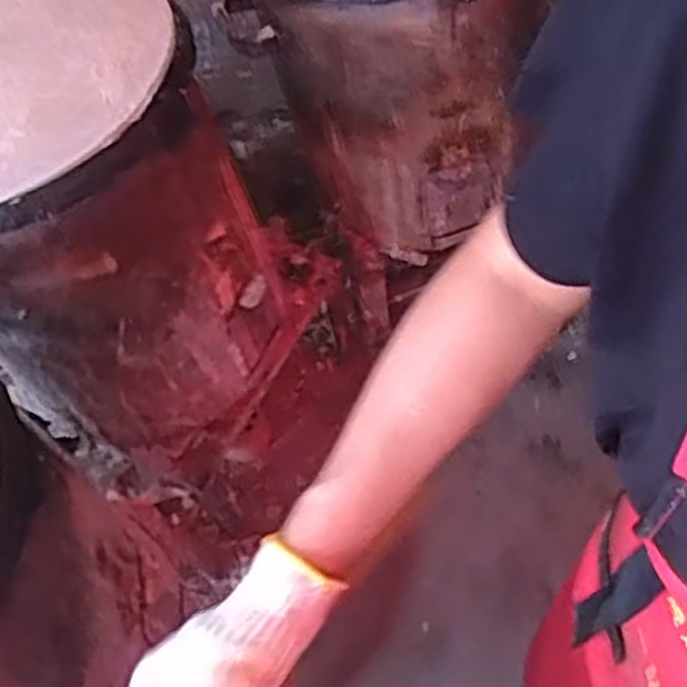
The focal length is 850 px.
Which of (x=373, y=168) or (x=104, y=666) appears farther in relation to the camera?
(x=373, y=168)

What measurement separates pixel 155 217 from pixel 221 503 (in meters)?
0.69

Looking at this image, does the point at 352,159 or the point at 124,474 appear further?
the point at 124,474

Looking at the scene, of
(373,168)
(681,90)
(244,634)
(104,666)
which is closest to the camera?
(681,90)

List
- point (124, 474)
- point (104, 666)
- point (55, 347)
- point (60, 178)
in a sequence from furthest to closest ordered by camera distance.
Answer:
point (124, 474) > point (55, 347) > point (104, 666) > point (60, 178)

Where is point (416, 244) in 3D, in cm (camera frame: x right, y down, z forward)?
(11.0, -14.8, 125.5)

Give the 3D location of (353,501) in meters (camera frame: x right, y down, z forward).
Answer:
(0.007, 0.085, 0.465)

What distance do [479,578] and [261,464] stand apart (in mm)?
427

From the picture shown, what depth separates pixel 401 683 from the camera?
1.32m

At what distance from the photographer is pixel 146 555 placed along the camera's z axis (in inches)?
37.26

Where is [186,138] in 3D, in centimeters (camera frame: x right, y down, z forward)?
(-15.6, -20.8, 86.6)

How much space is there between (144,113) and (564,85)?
0.56m

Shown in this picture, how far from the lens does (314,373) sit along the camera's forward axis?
5.151 feet

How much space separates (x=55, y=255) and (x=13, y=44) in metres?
0.22

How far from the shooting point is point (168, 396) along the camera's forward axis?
1133mm

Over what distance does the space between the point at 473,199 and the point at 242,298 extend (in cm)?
36.7

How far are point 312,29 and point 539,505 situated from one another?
88.0cm

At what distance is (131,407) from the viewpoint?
3.668 ft

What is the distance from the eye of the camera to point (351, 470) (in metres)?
0.47

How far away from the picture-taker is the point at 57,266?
0.87 metres

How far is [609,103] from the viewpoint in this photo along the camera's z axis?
0.974 ft

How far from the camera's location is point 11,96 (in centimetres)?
82.5

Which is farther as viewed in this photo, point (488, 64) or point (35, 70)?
point (488, 64)
